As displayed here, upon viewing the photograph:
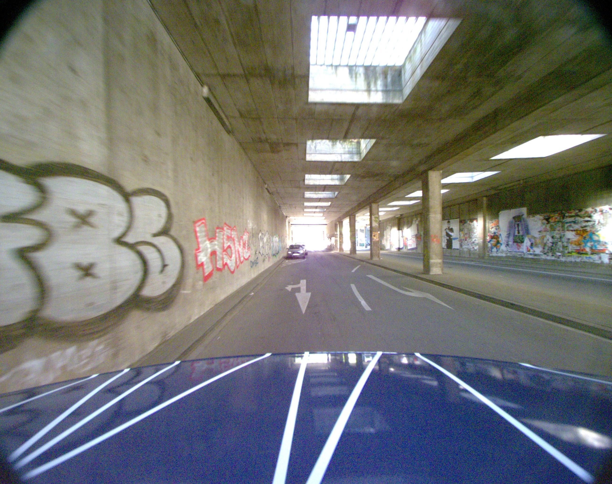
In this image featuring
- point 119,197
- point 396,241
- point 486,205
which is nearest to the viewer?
point 119,197

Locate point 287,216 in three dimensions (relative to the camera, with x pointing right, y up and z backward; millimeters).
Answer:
(-2623, 3669, -28175)

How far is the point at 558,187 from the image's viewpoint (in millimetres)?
11166

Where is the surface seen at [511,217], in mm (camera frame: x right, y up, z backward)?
(13094, 1724, -13797)

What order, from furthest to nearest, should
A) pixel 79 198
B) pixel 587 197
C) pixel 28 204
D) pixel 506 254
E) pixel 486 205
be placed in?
1. pixel 486 205
2. pixel 506 254
3. pixel 587 197
4. pixel 79 198
5. pixel 28 204

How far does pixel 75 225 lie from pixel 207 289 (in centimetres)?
302

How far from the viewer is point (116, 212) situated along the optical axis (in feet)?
8.12

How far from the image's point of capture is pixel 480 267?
12.7 meters

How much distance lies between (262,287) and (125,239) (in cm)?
592

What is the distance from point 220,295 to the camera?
5.58m

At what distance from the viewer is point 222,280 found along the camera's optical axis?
573cm

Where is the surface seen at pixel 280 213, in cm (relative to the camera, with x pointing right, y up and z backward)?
(-257, 301, -2089)

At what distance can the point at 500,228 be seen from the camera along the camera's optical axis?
14532mm

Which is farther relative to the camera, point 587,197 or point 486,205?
point 486,205

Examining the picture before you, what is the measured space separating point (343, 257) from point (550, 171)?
552 inches

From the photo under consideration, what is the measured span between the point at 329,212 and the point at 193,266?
20746 mm

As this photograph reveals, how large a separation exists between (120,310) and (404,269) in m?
11.3

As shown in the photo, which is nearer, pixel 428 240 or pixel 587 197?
pixel 428 240

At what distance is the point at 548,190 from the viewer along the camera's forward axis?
38.3 ft

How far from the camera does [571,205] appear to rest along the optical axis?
10653 millimetres

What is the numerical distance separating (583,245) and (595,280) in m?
3.08

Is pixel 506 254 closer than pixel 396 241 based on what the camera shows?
Yes

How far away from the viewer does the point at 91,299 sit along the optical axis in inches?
85.5
